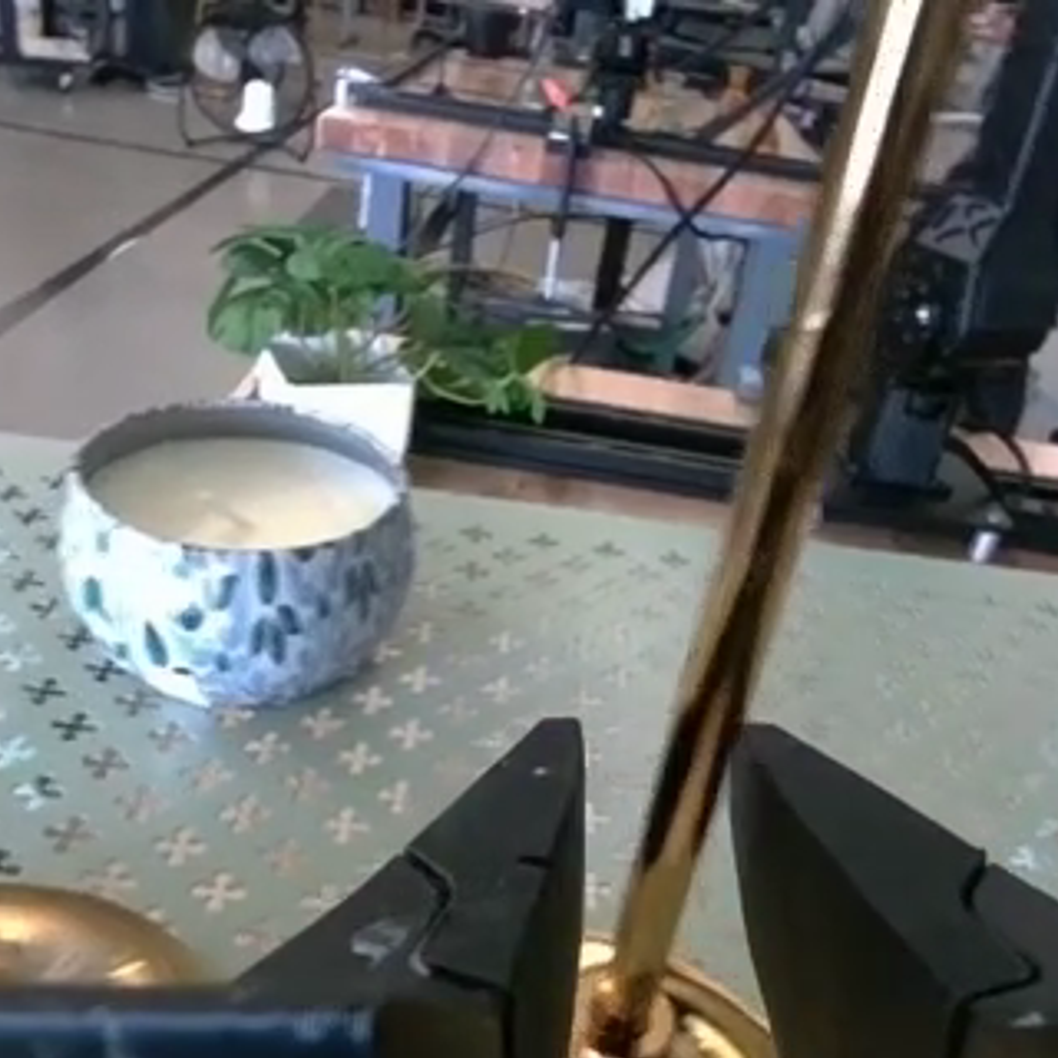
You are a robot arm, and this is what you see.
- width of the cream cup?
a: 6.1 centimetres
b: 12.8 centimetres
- a: 6.1 centimetres
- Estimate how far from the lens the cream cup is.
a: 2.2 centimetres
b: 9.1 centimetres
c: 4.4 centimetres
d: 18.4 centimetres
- d: 18.4 centimetres
